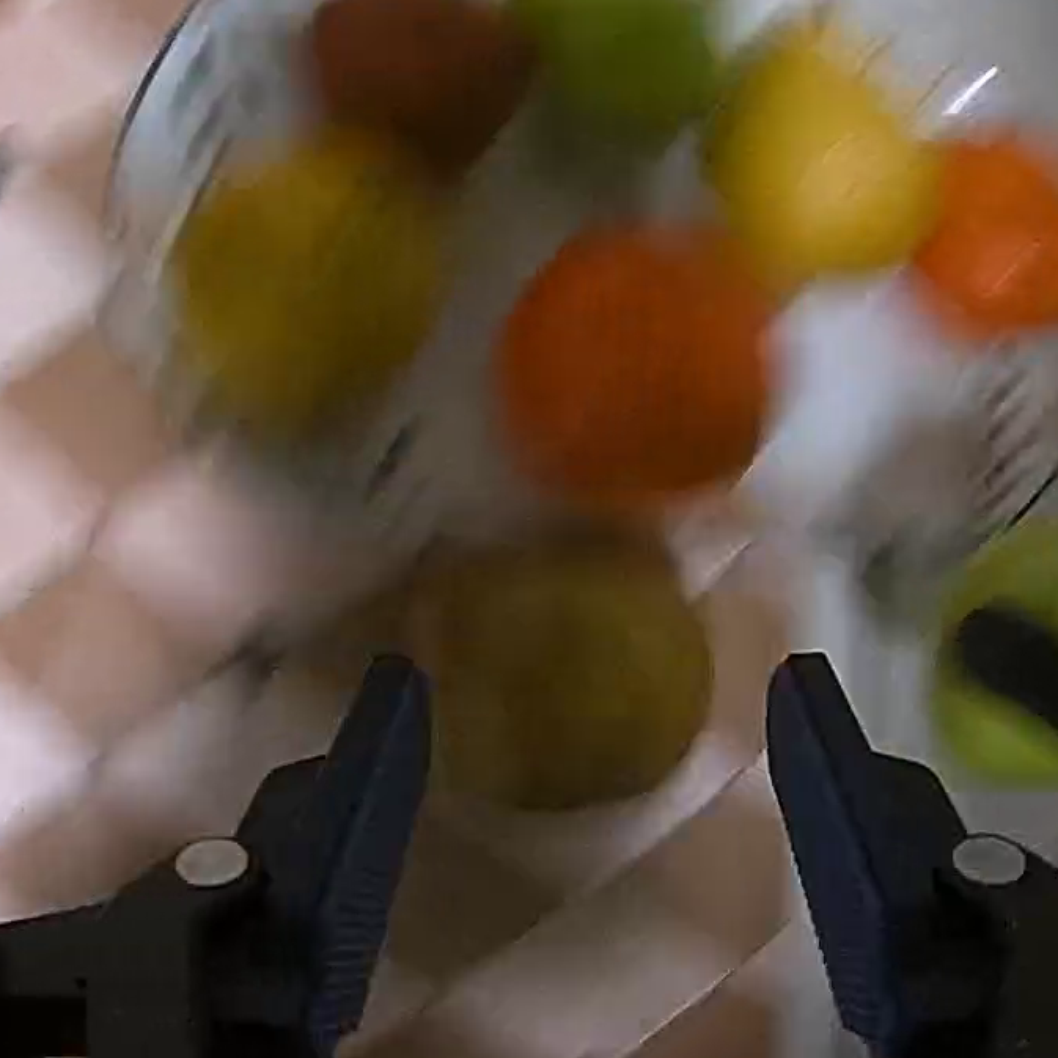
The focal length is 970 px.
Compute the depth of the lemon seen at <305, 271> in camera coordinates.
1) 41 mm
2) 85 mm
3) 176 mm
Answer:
3)
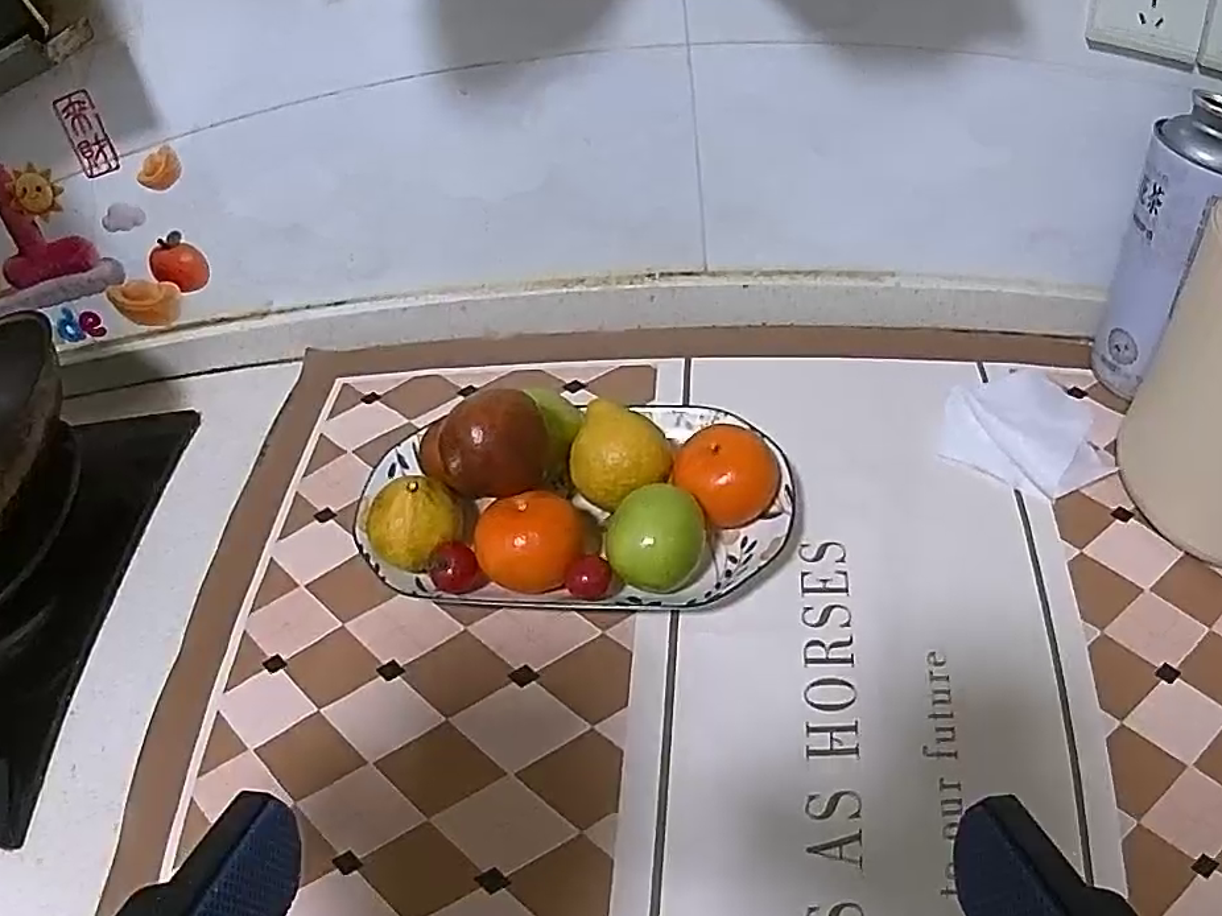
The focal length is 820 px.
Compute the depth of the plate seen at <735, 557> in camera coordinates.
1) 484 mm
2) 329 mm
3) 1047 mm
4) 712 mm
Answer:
1)
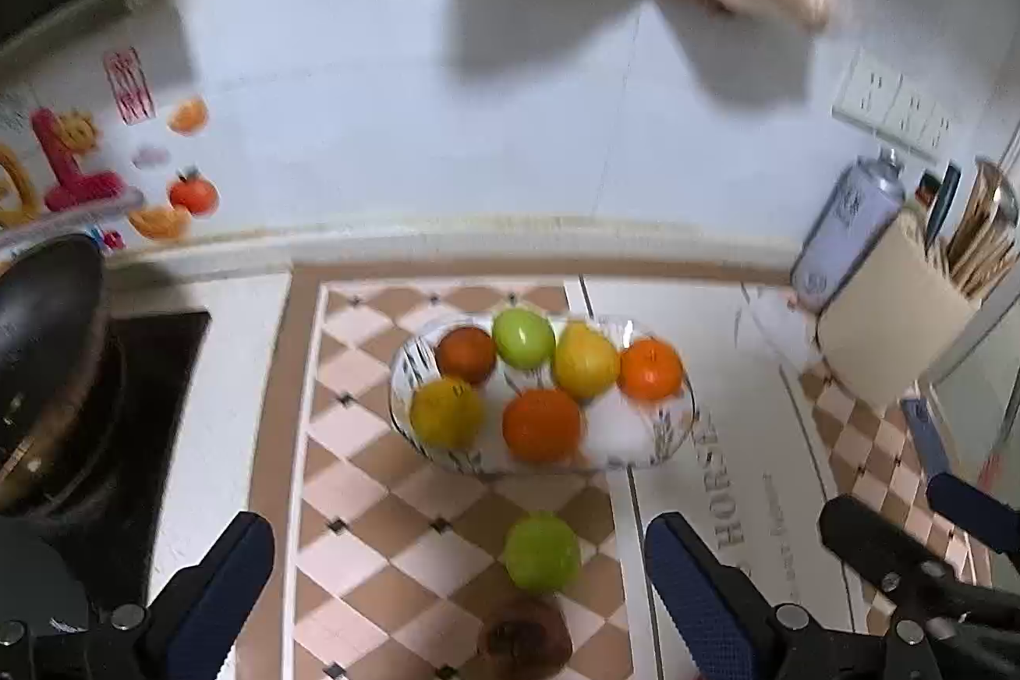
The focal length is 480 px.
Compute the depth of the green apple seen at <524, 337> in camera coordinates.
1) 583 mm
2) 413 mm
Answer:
2)
